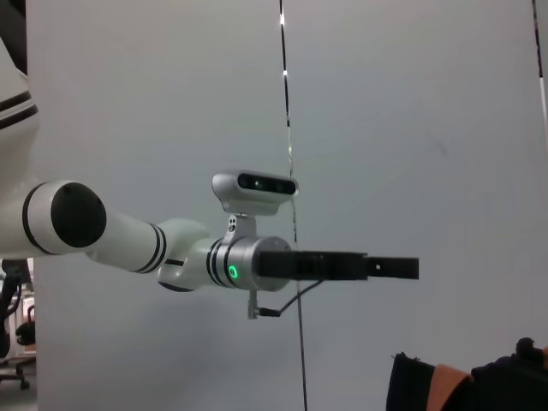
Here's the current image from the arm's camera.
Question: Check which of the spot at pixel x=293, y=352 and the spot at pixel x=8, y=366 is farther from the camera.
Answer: The spot at pixel x=8, y=366.

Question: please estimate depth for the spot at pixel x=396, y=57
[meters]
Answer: 0.795 meters.

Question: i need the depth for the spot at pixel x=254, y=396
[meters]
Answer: 0.758 meters.

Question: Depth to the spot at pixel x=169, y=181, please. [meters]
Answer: 0.762 meters.

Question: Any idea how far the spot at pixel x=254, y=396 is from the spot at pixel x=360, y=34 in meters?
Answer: 0.561 meters.

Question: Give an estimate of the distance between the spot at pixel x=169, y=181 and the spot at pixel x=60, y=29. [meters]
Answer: 0.275 meters.

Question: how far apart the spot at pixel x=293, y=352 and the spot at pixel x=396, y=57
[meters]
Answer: 0.469 meters.

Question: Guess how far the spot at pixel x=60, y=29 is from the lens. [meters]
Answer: 0.771 meters.

